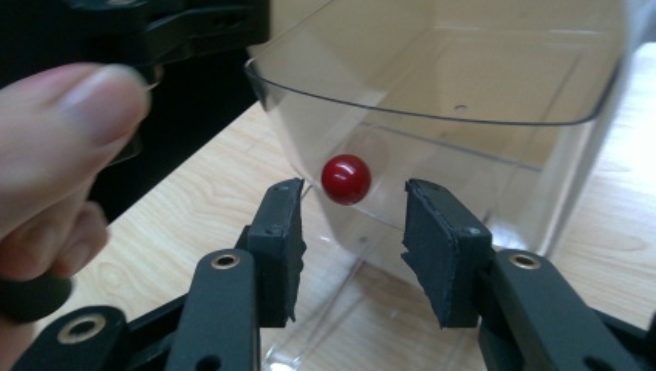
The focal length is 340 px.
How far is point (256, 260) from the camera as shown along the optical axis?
0.241ft

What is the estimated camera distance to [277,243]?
0.239 feet

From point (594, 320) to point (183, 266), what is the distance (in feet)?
0.983

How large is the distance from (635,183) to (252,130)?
362mm

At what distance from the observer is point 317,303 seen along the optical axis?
237mm

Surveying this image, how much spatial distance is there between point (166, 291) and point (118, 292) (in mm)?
51

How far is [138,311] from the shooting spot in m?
0.276

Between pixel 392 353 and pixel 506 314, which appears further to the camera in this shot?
pixel 392 353

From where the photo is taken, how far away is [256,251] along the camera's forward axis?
0.241 ft

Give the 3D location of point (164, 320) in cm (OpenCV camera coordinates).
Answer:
(-3.1, 2.6, 6.4)

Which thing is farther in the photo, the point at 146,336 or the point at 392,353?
the point at 392,353

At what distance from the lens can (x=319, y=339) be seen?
22.0 cm

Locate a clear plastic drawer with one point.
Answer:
(464,99)

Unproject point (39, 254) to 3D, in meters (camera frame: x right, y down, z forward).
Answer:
(-0.082, 0.020, 0.095)

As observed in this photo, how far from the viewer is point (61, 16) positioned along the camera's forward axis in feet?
0.232

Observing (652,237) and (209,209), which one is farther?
(209,209)

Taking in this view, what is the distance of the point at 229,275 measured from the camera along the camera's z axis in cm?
6.4

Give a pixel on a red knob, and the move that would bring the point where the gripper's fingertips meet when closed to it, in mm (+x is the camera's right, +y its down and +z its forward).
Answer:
[345, 180], offset (-2, -8, 13)

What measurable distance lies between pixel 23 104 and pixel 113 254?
1.044ft
